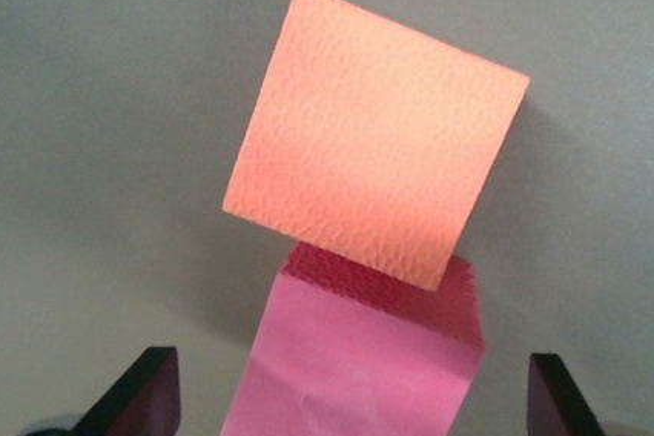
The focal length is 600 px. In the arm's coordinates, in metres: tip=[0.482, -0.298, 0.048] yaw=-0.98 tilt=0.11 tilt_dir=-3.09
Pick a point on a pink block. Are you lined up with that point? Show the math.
Pink block: at (364, 358)
Going straight down, the gripper lands at: (354, 383)
Error right in the picture: about 0.004 m
Error up in the picture: about 0.008 m
Picture right, in the arm's axes = (cos(yaw), sin(yaw)) = (cos(-0.98), sin(-0.98)) = (0.557, -0.830)
Picture up, in the arm's axes = (-sin(yaw), cos(yaw)) = (0.830, 0.557)
Move = error right * picture right + error up * picture up = 0.004 * (0.557, -0.830) + 0.008 * (0.830, 0.557) = (0.009, 0.001) m
Target = tip + move = (0.482, -0.298) + (0.009, 0.001) = (0.491, -0.297) m
Length of the move = sqrt(0.009^2 + 0.001^2) = 0.009 m
Lined up (within 0.02 m)? 0.009 < 0.02, so yes
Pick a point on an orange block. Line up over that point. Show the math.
Orange block: at (378, 128)
Going straight down, the gripper lands at: (354, 383)
Error right in the picture: about 0.010 m
Error up in the picture: about 0.072 m
Picture right, in the arm's axes = (cos(yaw), sin(yaw)) = (cos(-0.98), sin(-0.98)) = (0.557, -0.830)
Picture up, in the arm's axes = (-sin(yaw), cos(yaw)) = (0.830, 0.557)
Move = error right * picture right + error up * picture up = 0.010 * (0.557, -0.830) + 0.072 * (0.830, 0.557) = (0.065, 0.032) m
Target = tip + move = (0.482, -0.298) + (0.065, 0.032) = (0.547, -0.266) m
Length of the move = sqrt(0.065^2 + 0.032^2) = 0.072 m
Lined up already (within 0.02 m)? 0.072 >= 0.02, so no
